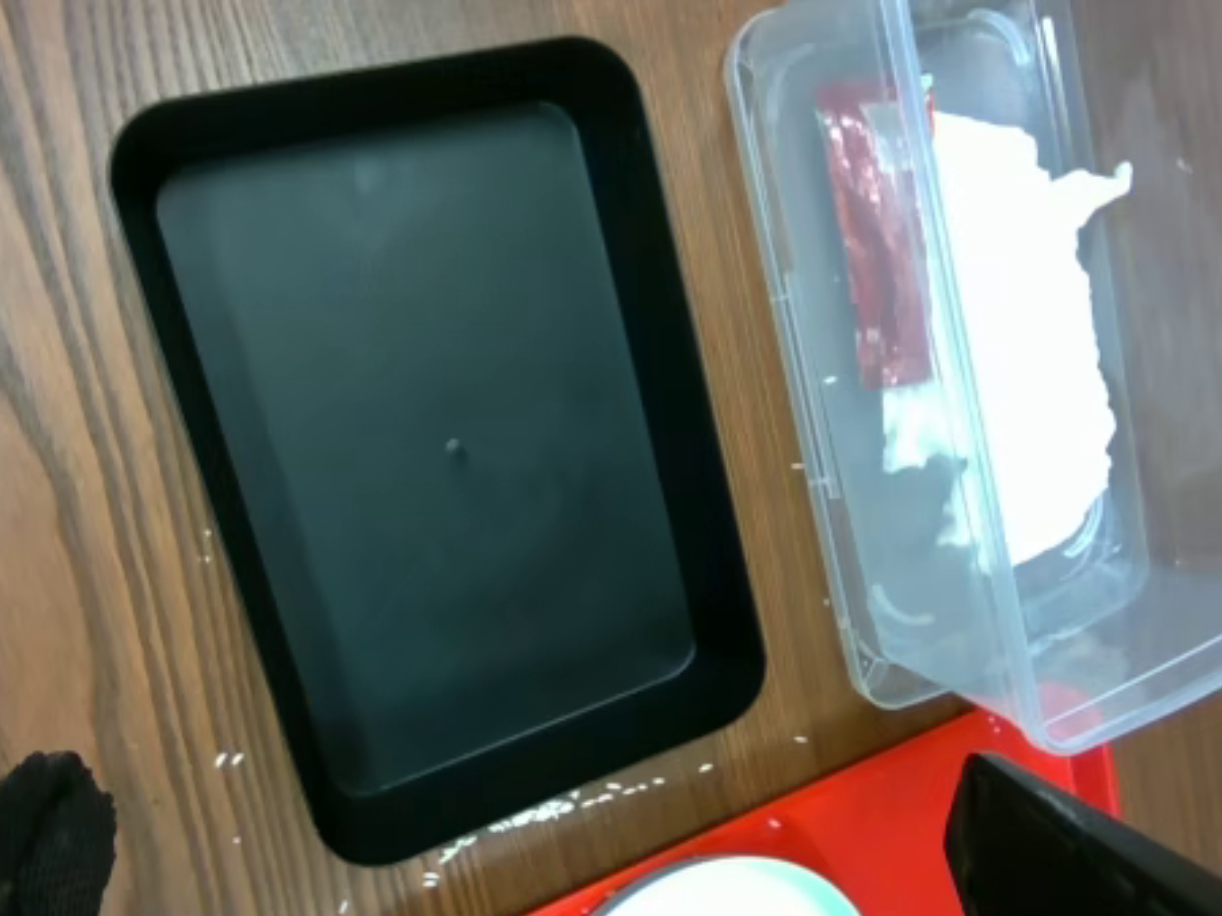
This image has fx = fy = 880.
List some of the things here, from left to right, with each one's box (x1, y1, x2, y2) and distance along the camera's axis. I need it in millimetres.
- black rectangular tray: [111, 38, 764, 865]; 348 mm
- red plastic packet: [818, 81, 932, 390]; 386 mm
- white tissue: [883, 114, 1133, 564]; 419 mm

